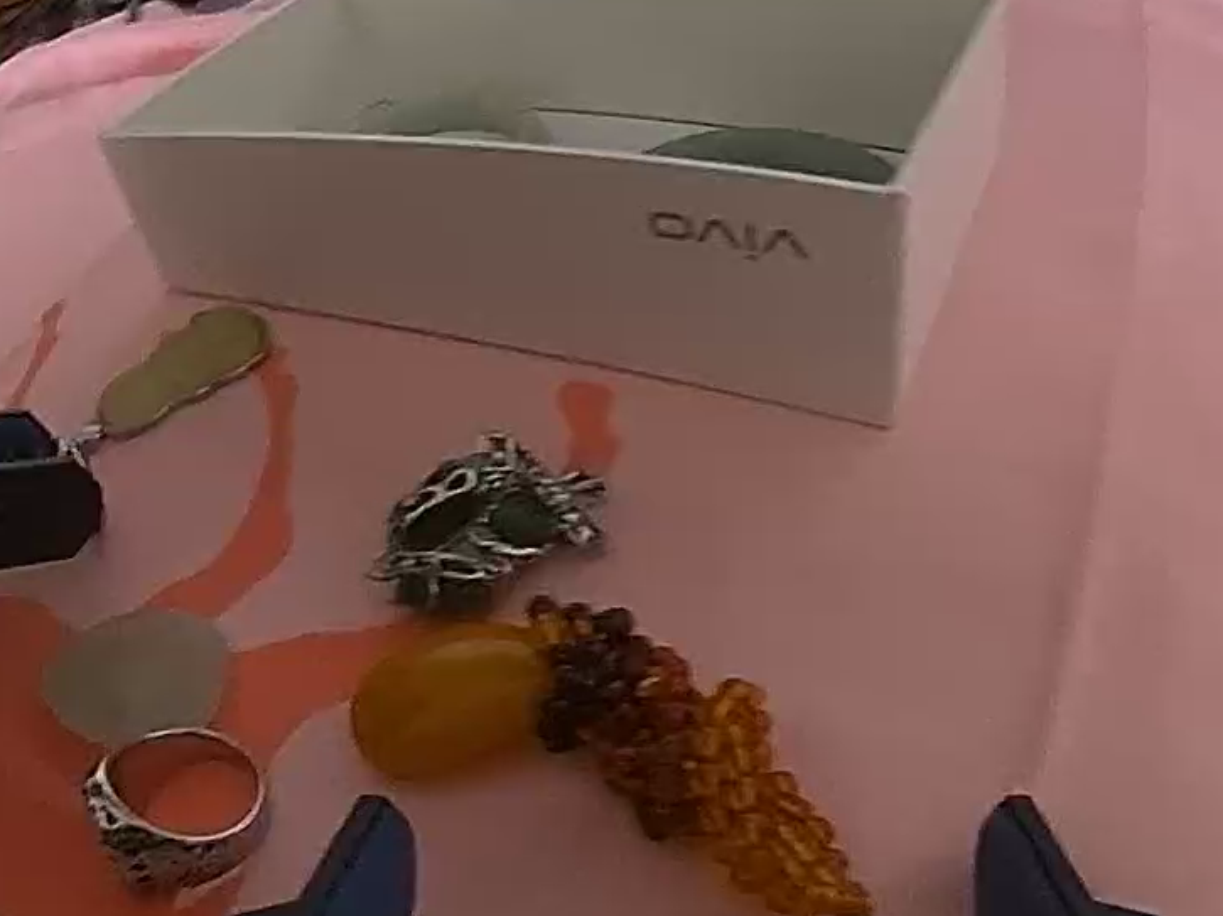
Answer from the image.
Q1. hey, in this photo is the white box @ (263, 181) on the left or right side of the amber oval stone?
A1. left

Q2. Ignoring horizontal offset, is the white box @ (263, 181) down or up from the amber oval stone in the frame?
A2. up

Q3. In the robot's view, is the amber oval stone narrower than 4 centimeters? (yes/no)
A3. yes

